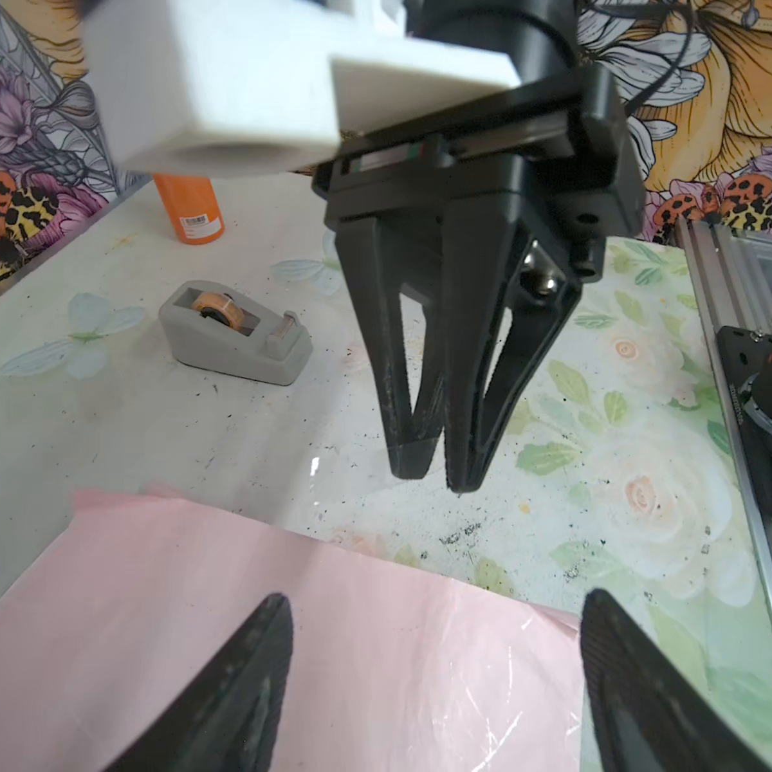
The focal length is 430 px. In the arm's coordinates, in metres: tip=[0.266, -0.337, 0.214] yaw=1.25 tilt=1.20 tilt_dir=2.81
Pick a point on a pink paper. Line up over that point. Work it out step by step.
Pink paper: at (435, 677)
Spot straight below the gripper: (426, 705)
Gap right in the picture ~ 0.004 m
Gap up in the picture ~ 0.010 m
Picture right, in the arm's axes = (cos(yaw), sin(yaw)) = (cos(1.25), sin(1.25)) = (0.315, 0.949)
Picture up, in the arm's axes = (-sin(yaw), cos(yaw)) = (-0.949, 0.315)
Move = gap right * picture right + gap up * picture up = 0.004 * (0.315, 0.949) + 0.010 * (-0.949, 0.315) = (-0.008, 0.007) m
New position = tip + move = (0.266, -0.337) + (-0.008, 0.007) = (0.258, -0.330) m
Length of the move = sqrt((-0.008)**2 + 0.007**2) = 0.011 m
Lined up before the move (within 0.02 m)? 0.011 < 0.02, so yes
